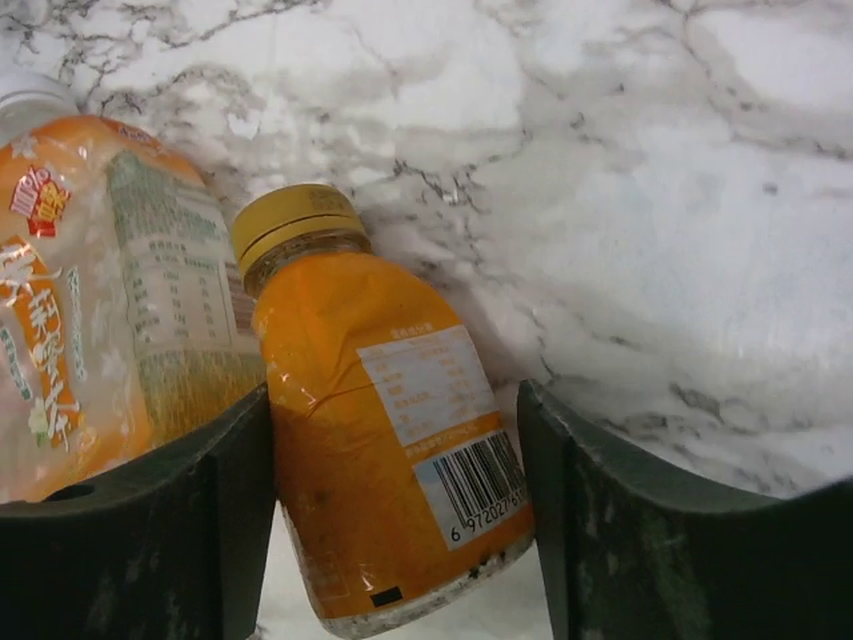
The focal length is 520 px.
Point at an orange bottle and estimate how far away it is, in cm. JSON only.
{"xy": [401, 480], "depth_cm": 11.3}
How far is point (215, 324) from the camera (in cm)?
15.6
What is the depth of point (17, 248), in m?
0.18
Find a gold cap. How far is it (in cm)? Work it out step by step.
Pixel: (285, 214)
Edge pixels: (234, 242), (349, 203)
Apparent size = sqrt((349 - 234)^2 + (242 - 203)^2) = 121 px
Actual size ≈ 3.5 cm
Distance from the camera = focal length * actual size / apparent size = 520 * 3.5 / 121 = 15.0 cm
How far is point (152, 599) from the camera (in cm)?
7.0
